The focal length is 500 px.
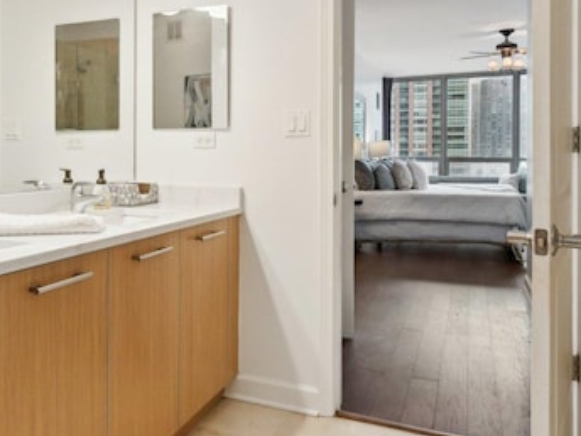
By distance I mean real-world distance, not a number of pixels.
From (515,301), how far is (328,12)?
2630 millimetres

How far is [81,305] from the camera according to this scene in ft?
4.16

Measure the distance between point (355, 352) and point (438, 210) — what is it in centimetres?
282

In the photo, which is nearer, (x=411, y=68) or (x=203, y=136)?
(x=203, y=136)

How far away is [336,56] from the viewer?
6.42ft

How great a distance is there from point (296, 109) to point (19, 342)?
1.31 m

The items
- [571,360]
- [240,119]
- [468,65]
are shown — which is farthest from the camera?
[468,65]

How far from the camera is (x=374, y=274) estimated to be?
14.6ft

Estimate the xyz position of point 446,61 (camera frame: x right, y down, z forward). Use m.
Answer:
(2.40, -2.44, 7.68)

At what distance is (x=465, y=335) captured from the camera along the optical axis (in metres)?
3.01

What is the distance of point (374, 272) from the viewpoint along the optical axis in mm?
4513

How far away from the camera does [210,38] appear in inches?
82.1

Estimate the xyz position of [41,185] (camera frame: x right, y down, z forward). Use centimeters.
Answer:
(-100, -13, 193)

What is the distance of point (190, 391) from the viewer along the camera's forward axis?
183 centimetres

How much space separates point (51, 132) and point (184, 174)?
1.91ft

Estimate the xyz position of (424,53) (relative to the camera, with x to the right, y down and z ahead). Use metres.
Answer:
(1.90, -2.36, 7.04)

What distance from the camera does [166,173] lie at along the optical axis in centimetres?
224

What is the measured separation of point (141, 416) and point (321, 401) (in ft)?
2.63

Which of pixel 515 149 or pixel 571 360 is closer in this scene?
pixel 571 360

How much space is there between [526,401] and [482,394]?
0.17 meters

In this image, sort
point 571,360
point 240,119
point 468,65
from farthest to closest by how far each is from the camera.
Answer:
1. point 468,65
2. point 240,119
3. point 571,360

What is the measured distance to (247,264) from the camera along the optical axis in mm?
2152

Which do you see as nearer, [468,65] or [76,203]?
[76,203]
